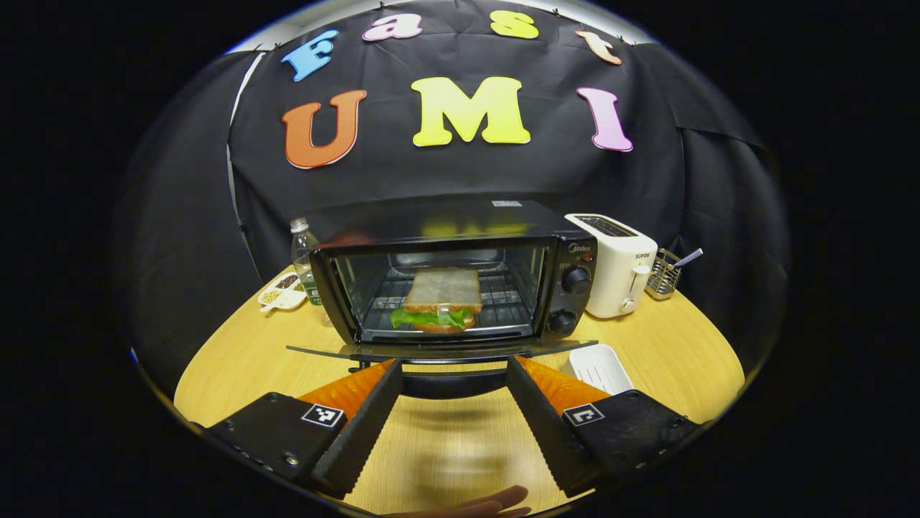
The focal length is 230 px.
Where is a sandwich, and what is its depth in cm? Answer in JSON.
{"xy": [442, 306], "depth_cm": 28.4}
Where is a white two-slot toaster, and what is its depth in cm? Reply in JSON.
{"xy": [627, 249], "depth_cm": 26.9}
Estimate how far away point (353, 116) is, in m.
0.521
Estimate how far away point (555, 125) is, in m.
0.540
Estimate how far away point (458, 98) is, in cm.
52.6
